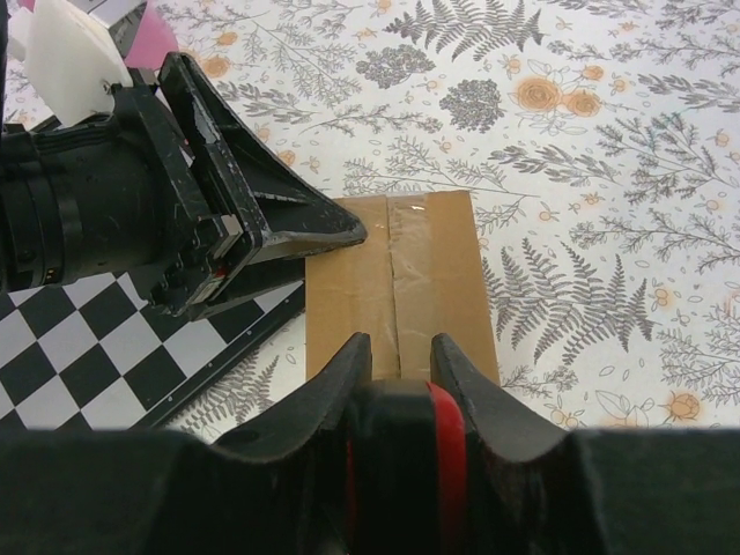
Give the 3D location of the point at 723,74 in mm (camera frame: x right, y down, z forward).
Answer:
(323, -186, 433)

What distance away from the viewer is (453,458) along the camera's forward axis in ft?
0.27

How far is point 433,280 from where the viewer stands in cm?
26.2

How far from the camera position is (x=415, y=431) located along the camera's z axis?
0.09 meters

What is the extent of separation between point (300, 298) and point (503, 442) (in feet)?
1.05

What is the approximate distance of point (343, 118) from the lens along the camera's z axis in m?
0.47

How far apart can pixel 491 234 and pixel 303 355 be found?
0.18m

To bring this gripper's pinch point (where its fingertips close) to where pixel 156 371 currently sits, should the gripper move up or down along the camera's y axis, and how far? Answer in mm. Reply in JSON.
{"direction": "down", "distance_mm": 49}

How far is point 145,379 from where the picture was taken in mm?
371

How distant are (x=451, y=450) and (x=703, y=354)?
0.34m

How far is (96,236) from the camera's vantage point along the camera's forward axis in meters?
0.20

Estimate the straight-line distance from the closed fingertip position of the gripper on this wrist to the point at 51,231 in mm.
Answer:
134

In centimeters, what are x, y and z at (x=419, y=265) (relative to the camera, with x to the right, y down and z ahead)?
(2.7, -0.6, 26.7)

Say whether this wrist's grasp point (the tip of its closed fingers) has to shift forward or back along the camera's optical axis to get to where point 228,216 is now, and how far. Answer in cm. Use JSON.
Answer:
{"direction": "forward", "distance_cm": 5.4}

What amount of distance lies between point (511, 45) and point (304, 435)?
1.627ft

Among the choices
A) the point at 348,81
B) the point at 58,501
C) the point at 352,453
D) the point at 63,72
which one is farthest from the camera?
the point at 348,81

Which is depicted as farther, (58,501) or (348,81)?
(348,81)

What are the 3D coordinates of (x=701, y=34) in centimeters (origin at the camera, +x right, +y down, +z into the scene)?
(31.6, -23.3, 45.5)

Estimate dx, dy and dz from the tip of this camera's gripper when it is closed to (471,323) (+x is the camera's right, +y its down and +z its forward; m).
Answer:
(0.042, 0.003, 0.100)

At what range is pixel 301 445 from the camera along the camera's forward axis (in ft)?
0.21

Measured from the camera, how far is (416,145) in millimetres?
446

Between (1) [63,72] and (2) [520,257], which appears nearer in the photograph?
(1) [63,72]

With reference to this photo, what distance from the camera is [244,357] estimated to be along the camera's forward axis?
14.68 inches

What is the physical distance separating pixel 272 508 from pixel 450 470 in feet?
0.13

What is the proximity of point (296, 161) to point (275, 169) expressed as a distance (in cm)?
20.3

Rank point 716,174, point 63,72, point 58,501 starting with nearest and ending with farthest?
point 58,501, point 63,72, point 716,174

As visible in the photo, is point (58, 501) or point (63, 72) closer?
point (58, 501)
